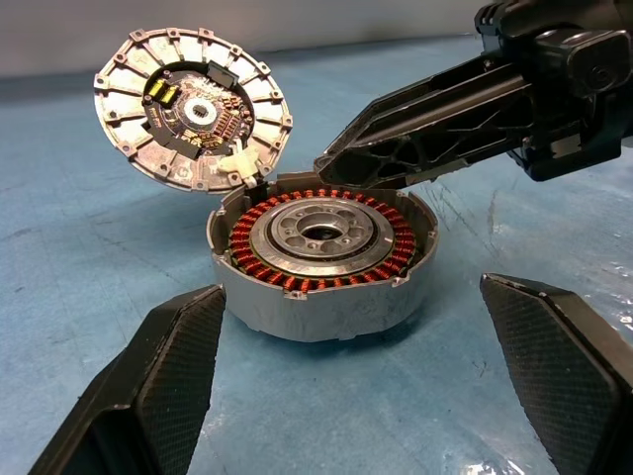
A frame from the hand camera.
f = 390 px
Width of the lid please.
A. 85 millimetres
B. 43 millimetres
A. 85 millimetres
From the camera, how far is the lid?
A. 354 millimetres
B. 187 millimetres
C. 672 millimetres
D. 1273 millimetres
B. 187 millimetres
